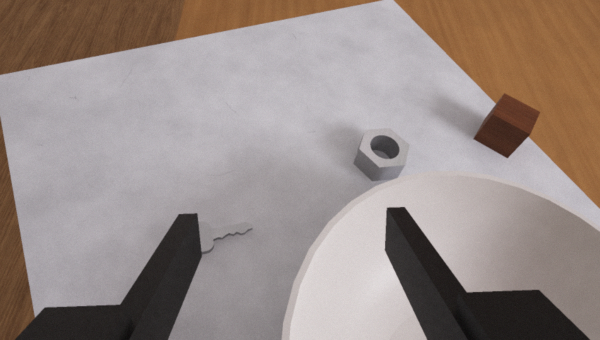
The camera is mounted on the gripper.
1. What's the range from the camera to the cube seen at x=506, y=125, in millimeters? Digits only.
287
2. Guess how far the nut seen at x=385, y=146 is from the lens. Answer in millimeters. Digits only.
285
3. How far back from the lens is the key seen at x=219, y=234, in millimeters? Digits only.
233
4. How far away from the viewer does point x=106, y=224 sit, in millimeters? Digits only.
231
